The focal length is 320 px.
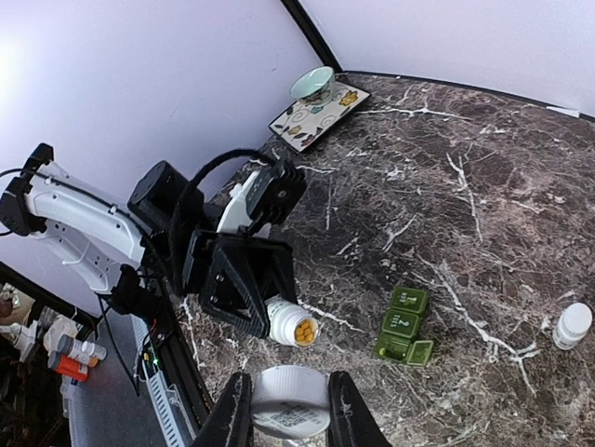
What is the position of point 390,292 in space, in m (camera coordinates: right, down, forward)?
(0.130, 0.087, 0.387)

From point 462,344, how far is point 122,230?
41.6 centimetres

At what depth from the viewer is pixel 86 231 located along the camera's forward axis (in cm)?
34.9

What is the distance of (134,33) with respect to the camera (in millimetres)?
571

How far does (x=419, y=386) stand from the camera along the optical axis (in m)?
0.299

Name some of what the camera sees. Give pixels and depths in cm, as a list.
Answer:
- white cap [290,399]: 7.7 cm

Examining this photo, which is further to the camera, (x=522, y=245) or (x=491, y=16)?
(x=491, y=16)

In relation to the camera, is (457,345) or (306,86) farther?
(306,86)

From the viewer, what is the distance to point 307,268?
48.8cm

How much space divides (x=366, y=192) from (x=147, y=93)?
536mm

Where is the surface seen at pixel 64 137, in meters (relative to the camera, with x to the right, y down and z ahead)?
(-0.506, -0.196, 0.579)

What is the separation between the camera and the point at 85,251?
0.464 metres

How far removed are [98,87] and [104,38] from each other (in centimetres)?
11.2

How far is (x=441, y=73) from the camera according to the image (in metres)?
0.566

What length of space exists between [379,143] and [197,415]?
562 mm

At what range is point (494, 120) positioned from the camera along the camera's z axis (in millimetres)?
431

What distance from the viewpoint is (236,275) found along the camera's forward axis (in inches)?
9.58

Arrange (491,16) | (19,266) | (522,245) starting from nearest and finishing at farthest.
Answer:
(522,245), (491,16), (19,266)
